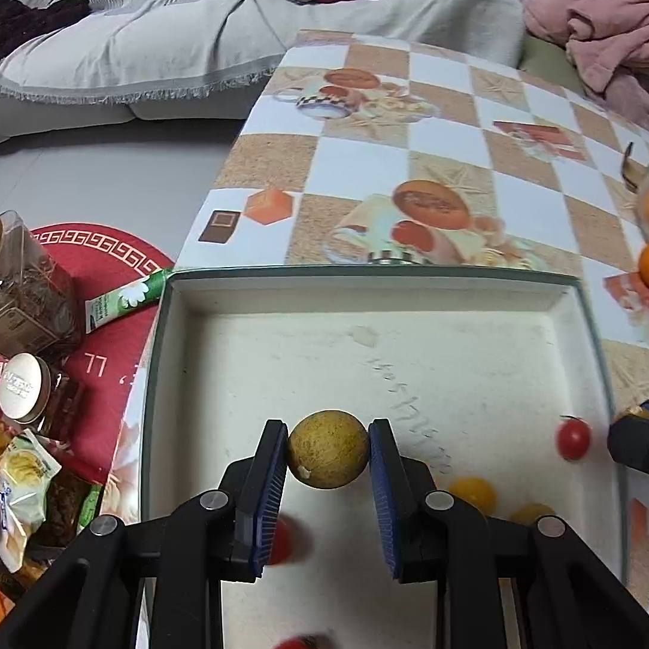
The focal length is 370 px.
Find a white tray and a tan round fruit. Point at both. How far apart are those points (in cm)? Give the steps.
White tray: at (373, 291), depth: about 17.2 cm
Tan round fruit: at (327, 449), depth: about 10.5 cm
Offset across the image: about 5.8 cm
Depth offset = 17.2 - 10.5 = 6.7 cm
Straight-line distance = sqrt(offset across the image^2 + depth offset^2) = sqrt(5.8^2 + 6.7^2) = 8.9 cm
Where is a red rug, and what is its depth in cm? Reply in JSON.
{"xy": [97, 261], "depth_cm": 42.1}
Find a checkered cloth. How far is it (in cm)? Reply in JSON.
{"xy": [444, 124], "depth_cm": 26.3}
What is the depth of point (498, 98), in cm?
29.2
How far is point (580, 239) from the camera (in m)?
0.22
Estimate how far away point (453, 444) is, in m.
0.16
